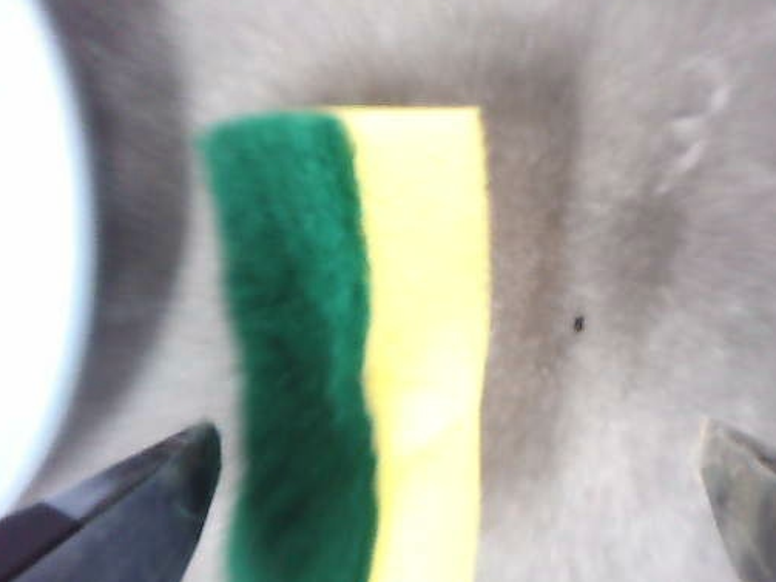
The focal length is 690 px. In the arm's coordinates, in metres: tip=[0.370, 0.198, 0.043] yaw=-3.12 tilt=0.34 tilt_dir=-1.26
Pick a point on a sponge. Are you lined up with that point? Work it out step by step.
Sponge: pixel (361, 448)
Going straight down, the gripper lands at: (468, 427)
Offset right in the image ≈ -0.022 m
Offset up in the image ≈ -0.005 m
Image right, in the arm's axes = (cos(yaw), sin(yaw)) = (cos(-3.12), sin(-3.12)) = (-1.000, -0.022)
Image up, in the arm's axes = (-sin(yaw), cos(yaw)) = (0.022, -1.000)
Move = offset right × image right + offset up × image up = -0.022 × (-1.000, -0.022) + (-0.005) × (0.022, -1.000) = (0.022, 0.005) m
Target = tip + move = (0.370, 0.198) + (0.022, 0.005) = (0.392, 0.203) m
Distance to move = √(0.022² + 0.005²) = 0.023 m
Lined up (within 0.02 m)? 0.023 ≥ 0.02, so no
